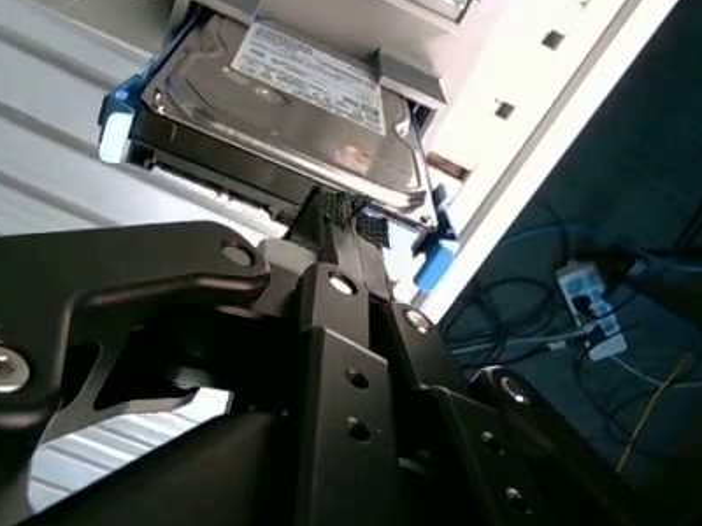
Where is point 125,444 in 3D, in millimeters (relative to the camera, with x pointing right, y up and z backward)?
(-164, -132, -489)

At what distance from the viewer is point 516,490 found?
3.47 inches

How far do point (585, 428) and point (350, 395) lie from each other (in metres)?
1.618

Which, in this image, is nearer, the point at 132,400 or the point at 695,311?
the point at 132,400

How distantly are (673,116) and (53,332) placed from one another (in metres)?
1.303

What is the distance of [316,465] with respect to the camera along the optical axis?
0.244 ft

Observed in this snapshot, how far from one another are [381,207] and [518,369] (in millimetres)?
1351

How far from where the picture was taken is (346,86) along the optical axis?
0.950 feet

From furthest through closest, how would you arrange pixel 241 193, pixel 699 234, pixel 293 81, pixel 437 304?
pixel 699 234
pixel 437 304
pixel 293 81
pixel 241 193

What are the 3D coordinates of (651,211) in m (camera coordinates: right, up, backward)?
(0.546, 0.093, -1.311)

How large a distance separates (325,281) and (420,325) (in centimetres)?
2.2

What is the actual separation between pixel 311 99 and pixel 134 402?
0.566 feet

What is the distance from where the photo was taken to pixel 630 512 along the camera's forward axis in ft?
0.333

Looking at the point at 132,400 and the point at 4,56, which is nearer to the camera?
the point at 132,400

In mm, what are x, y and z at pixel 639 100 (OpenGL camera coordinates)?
(481, 271, -1207)

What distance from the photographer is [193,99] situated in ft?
0.703

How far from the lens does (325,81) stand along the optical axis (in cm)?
28.0

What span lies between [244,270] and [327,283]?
17 millimetres

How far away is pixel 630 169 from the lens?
4.170 feet

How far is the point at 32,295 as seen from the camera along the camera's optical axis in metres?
0.080

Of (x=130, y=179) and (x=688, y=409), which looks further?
(x=688, y=409)

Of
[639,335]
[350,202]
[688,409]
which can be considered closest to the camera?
[350,202]

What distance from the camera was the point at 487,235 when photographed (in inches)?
15.81
